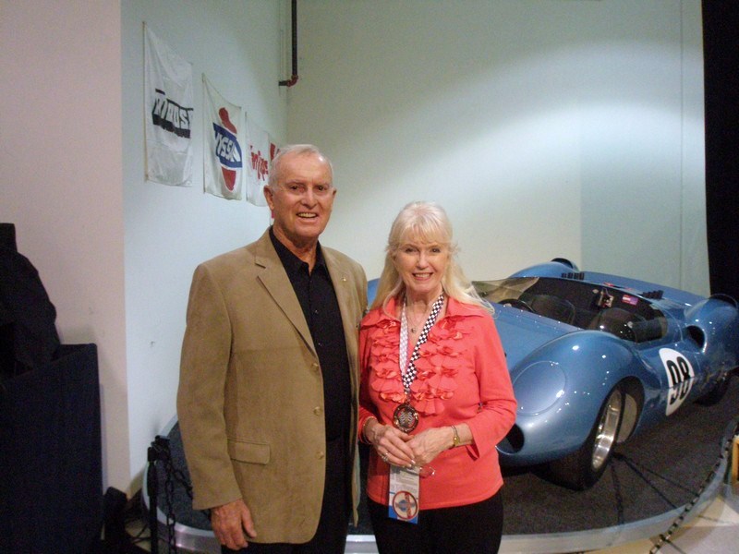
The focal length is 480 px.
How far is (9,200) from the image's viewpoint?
2201 mm

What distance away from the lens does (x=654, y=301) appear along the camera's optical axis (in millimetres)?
3260

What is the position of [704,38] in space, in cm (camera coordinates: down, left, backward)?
(-215, -301, -435)

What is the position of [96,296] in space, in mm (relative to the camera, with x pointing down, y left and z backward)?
(92, 1268, -2244)

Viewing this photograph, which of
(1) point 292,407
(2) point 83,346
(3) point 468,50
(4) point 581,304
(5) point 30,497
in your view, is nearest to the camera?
(1) point 292,407

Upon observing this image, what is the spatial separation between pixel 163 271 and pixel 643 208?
6157 mm

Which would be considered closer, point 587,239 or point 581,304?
point 581,304

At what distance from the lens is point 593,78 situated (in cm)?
628

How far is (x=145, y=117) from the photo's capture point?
242 cm

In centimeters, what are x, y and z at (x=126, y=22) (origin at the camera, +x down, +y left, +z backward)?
(-118, 112, -223)

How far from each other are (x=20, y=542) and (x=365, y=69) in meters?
6.23

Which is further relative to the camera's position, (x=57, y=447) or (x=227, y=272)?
(x=57, y=447)

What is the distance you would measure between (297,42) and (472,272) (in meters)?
3.94

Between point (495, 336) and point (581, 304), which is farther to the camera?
point (581, 304)

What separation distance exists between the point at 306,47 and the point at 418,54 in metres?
1.53

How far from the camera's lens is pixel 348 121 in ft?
21.6

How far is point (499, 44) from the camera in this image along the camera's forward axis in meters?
6.34

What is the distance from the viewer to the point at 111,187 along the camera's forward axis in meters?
2.21

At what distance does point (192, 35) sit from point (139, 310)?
1890 millimetres

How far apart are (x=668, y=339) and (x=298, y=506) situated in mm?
2602

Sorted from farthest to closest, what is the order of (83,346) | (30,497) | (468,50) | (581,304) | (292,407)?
(468,50) > (581,304) > (83,346) > (30,497) > (292,407)

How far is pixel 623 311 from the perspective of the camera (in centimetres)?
289

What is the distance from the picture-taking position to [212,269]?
117cm
